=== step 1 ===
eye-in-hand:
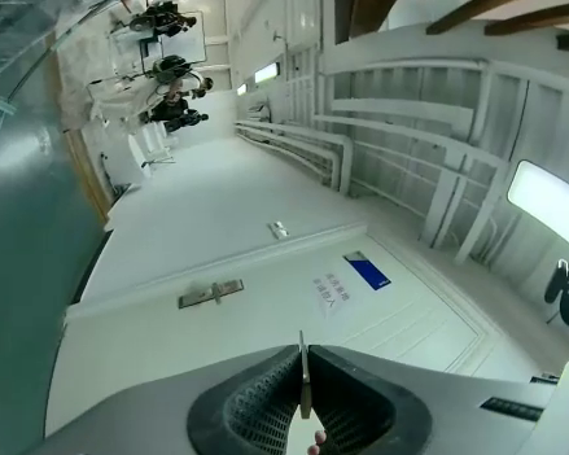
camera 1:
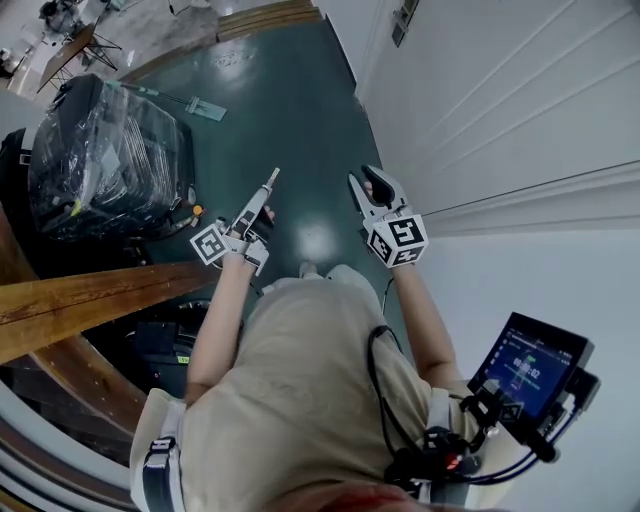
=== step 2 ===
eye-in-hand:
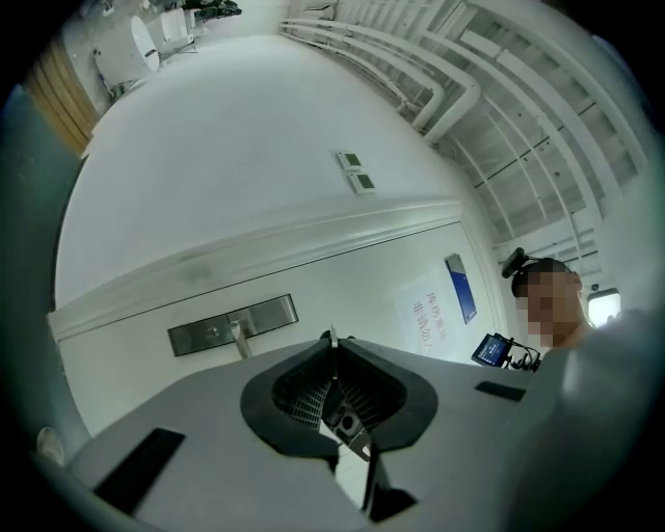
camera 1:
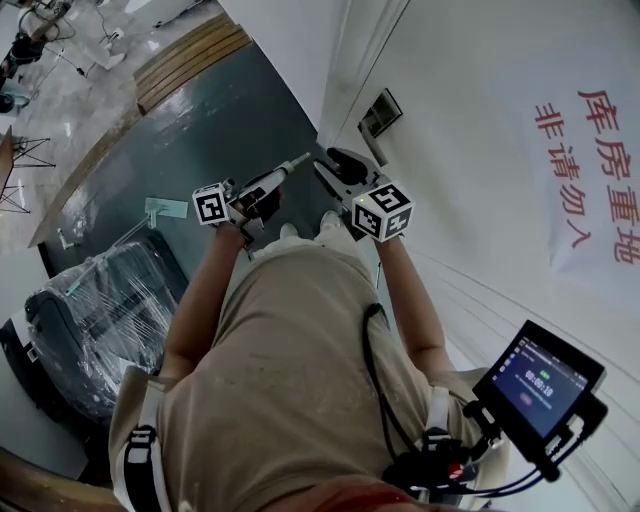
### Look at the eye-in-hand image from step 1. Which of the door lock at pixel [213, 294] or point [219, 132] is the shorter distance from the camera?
the door lock at pixel [213, 294]

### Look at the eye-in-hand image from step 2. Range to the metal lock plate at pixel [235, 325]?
11.3 in

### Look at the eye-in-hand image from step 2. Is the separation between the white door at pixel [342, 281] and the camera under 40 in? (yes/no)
yes

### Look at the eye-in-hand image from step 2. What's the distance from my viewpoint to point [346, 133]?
22.9 in

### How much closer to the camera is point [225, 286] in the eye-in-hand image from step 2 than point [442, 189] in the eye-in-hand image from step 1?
24.3 in

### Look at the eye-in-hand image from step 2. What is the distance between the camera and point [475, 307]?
21.2 in

